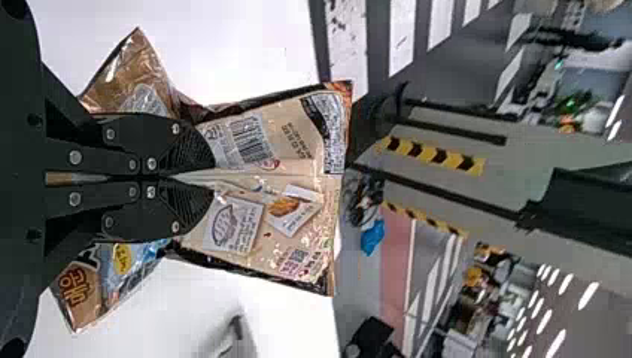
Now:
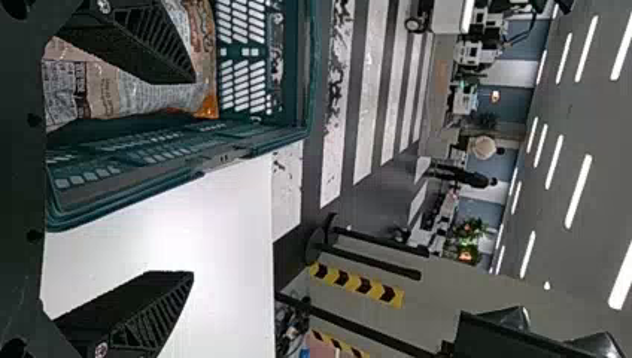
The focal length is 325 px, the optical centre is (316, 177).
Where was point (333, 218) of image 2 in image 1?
[405, 88]
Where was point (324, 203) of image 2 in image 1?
[394, 70]
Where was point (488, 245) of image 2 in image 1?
[596, 122]
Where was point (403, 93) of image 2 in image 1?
out of view
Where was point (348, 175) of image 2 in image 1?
[421, 38]
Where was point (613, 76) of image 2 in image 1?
out of view
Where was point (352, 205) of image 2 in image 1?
[428, 74]
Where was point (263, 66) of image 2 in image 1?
out of view
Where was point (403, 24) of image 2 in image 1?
out of view
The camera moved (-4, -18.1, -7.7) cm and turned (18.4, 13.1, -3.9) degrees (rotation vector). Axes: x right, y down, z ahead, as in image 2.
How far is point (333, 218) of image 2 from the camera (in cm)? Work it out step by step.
In image 1: (405, 88)
Lens distortion: small
With the camera's turn undone = (405, 88) rotated by (-18.4, -13.1, 3.9) degrees = (328, 199)
Shift in y = 199 - 218 = -19 px
Pixels from centre = 199 - 177 = 22 px
Depth = (focal length * move down - pixels from centre * move ahead) / shift = (325 * (-18.1) - 22 * (-7.7)) / (-19) = (-5882.5 - (-169.4)) / (-19) = -5713.1 / (-19) = 300.7 cm
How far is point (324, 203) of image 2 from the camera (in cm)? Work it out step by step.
In image 1: (394, 70)
Lens distortion: small
With the camera's turn undone = (394, 70) rotated by (-18.4, -13.1, 3.9) degrees = (319, 182)
Shift in y = 182 - 203 = -21 px
Pixels from centre = 182 - 177 = 5 px
Depth = (focal length * move down - pixels from centre * move ahead) / shift = (325 * (-18.1) - 5 * (-7.7)) / (-21) = (-5882.5 - (-38.5)) / (-21) = -5844 / (-21) = 278.3 cm
